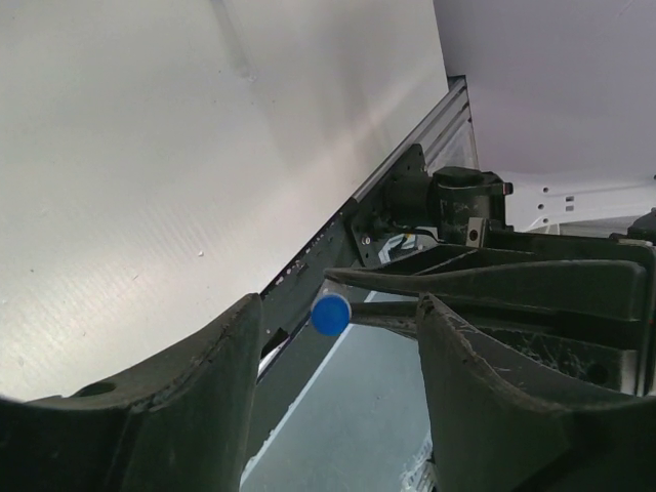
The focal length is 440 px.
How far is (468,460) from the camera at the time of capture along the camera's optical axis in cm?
8.5

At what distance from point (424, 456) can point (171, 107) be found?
692mm

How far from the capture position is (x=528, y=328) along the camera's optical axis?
0.176 m

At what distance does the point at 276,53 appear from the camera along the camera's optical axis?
1.313 feet

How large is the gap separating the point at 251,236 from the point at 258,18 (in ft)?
0.617

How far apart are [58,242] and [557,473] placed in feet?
0.964

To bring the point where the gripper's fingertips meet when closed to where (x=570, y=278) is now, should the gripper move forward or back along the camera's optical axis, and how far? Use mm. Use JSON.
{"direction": "forward", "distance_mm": 19}

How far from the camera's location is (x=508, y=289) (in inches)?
7.03

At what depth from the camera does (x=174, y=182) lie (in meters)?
0.333

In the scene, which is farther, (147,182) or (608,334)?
(147,182)

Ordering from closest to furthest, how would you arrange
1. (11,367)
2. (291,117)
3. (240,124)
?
(11,367), (240,124), (291,117)

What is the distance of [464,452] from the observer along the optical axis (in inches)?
3.49

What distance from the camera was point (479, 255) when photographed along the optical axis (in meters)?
0.215

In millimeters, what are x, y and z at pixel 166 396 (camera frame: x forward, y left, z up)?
(69, 25, -23)

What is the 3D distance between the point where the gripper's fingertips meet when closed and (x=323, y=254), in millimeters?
330

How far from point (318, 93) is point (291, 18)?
7.3 centimetres

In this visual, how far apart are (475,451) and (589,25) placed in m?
0.701

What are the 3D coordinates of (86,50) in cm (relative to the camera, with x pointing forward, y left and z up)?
(27.6, 14.9, 12.1)

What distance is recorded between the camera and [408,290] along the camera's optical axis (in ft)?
0.617

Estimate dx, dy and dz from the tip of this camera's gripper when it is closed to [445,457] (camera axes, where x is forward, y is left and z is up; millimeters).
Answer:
(-44, -25, -33)

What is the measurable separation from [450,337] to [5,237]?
26.0 cm

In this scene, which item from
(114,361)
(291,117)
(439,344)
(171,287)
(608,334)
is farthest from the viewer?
(291,117)

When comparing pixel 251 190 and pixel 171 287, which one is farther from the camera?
pixel 251 190

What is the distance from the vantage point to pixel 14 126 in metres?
0.250

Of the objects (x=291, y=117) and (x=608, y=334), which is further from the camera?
(x=291, y=117)

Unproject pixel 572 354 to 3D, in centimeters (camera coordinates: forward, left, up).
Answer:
(16.6, -9.5, -4.2)

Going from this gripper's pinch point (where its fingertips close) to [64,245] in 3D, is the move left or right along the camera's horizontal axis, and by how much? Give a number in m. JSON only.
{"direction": "left", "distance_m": 0.167}
